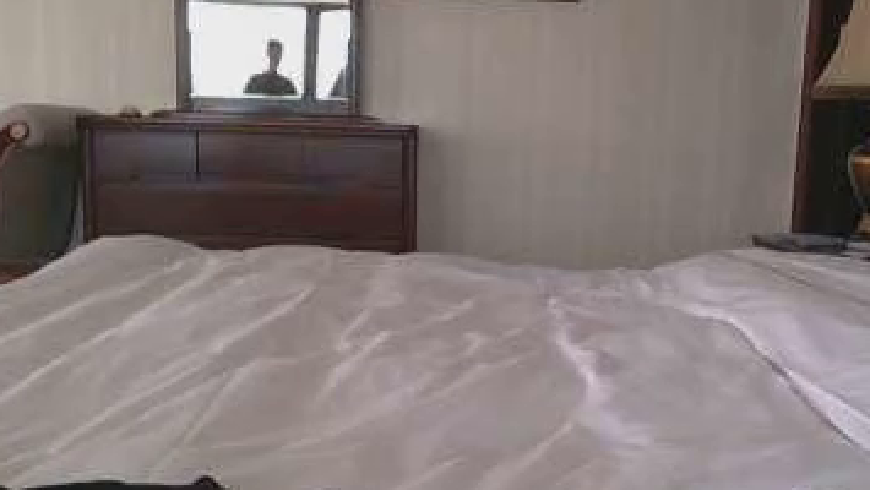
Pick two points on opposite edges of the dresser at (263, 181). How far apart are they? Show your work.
Actual size ≈ 111.3 cm
Edge pixels: (85, 176), (416, 186)
Apparent size = √((416 − 85)² + (186 − 176)²) = 331 px
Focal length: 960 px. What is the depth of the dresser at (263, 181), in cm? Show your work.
Depth = focal length × actual size ÷ apparent size = 960 × 111.3 ÷ 331 = 322.8 cm
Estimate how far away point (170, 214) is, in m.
3.268
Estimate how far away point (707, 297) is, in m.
1.461
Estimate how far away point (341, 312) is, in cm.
131.1
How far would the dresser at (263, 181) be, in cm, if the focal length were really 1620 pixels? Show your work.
Depth = focal length × actual size ÷ apparent size = 1620 × 111.3 ÷ 331 = 544.7 cm
